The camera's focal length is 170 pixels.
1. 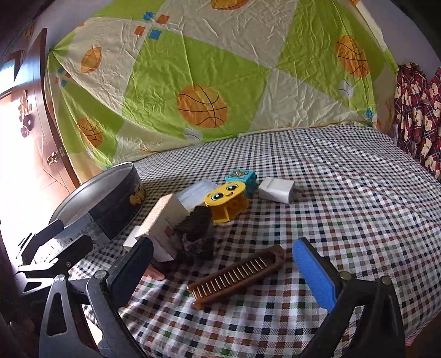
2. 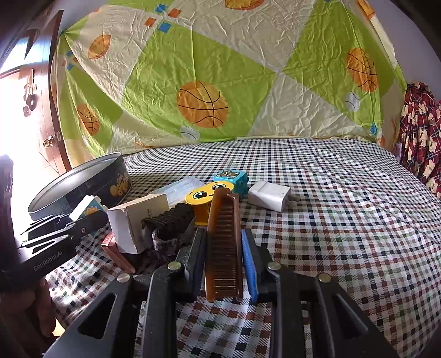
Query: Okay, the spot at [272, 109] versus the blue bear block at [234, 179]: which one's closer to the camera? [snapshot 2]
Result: blue bear block at [234, 179]
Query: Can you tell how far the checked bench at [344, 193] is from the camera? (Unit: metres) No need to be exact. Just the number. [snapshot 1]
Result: 0.21
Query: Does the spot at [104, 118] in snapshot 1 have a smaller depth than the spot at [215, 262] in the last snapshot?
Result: no
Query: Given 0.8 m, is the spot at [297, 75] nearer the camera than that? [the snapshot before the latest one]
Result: yes
